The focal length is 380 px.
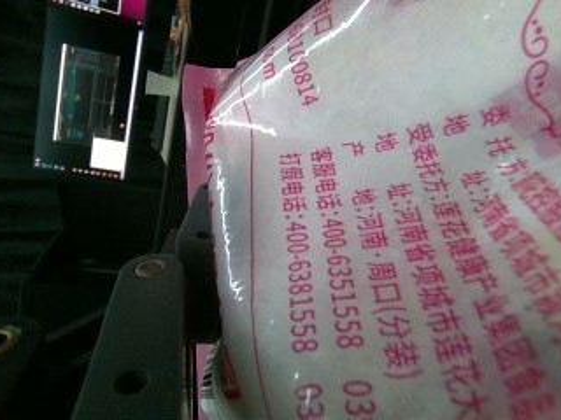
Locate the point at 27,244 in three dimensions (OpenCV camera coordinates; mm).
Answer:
(-1108, 150, 1612)

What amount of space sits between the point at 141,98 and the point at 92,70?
19.0 cm

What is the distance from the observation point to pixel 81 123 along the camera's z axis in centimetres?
135.7

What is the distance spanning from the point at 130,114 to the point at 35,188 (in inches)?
22.93

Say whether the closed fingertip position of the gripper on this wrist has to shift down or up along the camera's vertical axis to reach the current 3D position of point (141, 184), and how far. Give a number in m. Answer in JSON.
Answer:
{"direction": "up", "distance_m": 0.107}

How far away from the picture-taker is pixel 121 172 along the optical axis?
56.43 inches

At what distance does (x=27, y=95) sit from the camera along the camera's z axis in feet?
4.997

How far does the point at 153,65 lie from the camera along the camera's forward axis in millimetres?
1400

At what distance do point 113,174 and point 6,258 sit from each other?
0.682 m

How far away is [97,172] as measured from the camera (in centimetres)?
140.8

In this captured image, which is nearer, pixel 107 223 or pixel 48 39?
pixel 48 39

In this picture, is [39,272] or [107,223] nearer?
[39,272]

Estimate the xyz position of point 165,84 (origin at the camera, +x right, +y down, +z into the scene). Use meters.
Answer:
(-0.363, -0.395, 1.185)

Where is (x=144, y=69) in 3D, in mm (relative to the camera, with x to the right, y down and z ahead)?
(-506, -525, 1393)

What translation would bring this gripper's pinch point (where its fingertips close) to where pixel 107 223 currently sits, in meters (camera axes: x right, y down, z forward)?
(-0.730, 0.048, 1.452)

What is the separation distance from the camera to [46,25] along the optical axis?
128.0cm

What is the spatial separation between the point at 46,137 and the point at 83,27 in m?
0.413

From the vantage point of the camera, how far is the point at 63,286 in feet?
4.114

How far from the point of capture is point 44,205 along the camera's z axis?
1.599 m

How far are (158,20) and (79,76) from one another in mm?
351

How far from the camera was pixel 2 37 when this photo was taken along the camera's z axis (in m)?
1.475

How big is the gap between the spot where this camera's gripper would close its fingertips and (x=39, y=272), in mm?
1453
